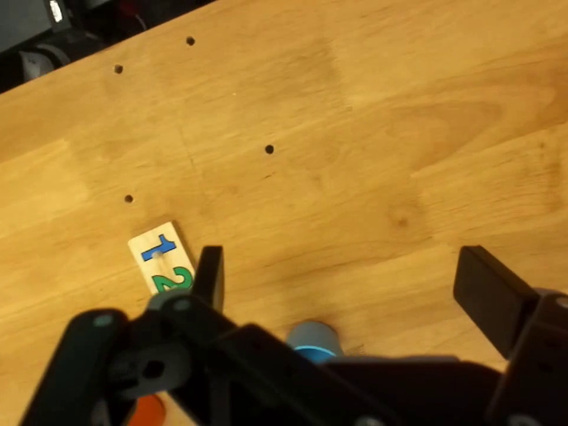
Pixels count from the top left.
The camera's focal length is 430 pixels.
What's the distance to the point at x=145, y=178 from the camera position?
17.7 inches
Estimate how far from the lens the point at x=96, y=144 is.
17.7 inches
From the camera's viewpoint, is the point at x=565, y=161 closer in than the point at x=81, y=287? Return a boolean.
true
What is the distance between the camera and the blue cup at x=315, y=336?
15.6 inches
How far away does the point at x=555, y=86 sit from the point where this was shot?
15.6 inches
